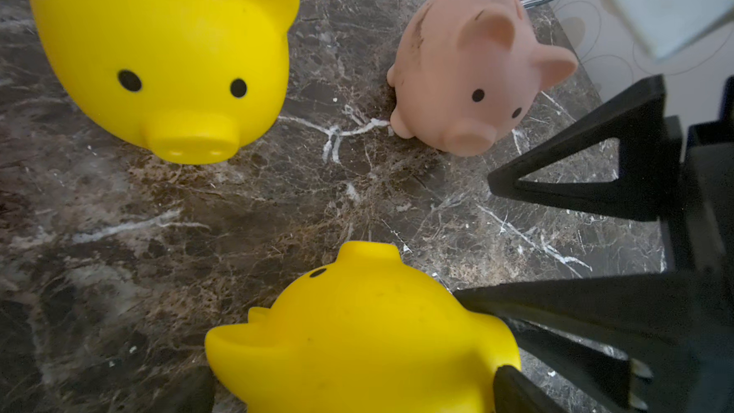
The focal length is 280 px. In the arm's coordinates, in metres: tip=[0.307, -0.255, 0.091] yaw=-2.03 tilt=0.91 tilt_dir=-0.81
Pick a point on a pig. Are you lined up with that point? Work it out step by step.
Pig: at (168, 50)
Spot straight below the gripper: (352, 381)
Gap right in the picture ≈ -0.074 m
Gap up in the picture ≈ 0.102 m
Picture right, in the arm's axes = (cos(yaw), sin(yaw)) = (cos(-2.03), sin(-2.03)) = (-0.443, -0.896)
Picture up, in the arm's axes = (-sin(yaw), cos(yaw)) = (0.896, -0.443)
Move = gap right · picture right + gap up · picture up = -0.074 · (-0.443, -0.896) + 0.102 · (0.896, -0.443) = (0.124, 0.021) m
Target = tip + move = (0.307, -0.255) + (0.124, 0.021) = (0.431, -0.234) m
Length of the move = √(0.124² + 0.021²) = 0.126 m
Lined up (within 0.02 m)? 0.126 ≥ 0.02, so no
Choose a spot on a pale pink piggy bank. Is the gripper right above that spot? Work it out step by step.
Pale pink piggy bank: at (470, 72)
Spot straight below the gripper: (352, 381)
Gap right in the picture ≈ 0.080 m
Gap up in the picture ≈ 0.160 m
Picture right, in the arm's axes = (cos(yaw), sin(yaw)) = (cos(-2.03), sin(-2.03)) = (-0.443, -0.896)
Picture up, in the arm's axes = (-sin(yaw), cos(yaw)) = (0.896, -0.443)
Move = gap right · picture right + gap up · picture up = 0.080 · (-0.443, -0.896) + 0.160 · (0.896, -0.443) = (0.108, -0.143) m
Target = tip + move = (0.307, -0.255) + (0.108, -0.143) = (0.415, -0.398) m
Length of the move = √(0.108² + (-0.143)²) = 0.179 m
Lined up (within 0.02 m)? 0.179 ≥ 0.02, so no
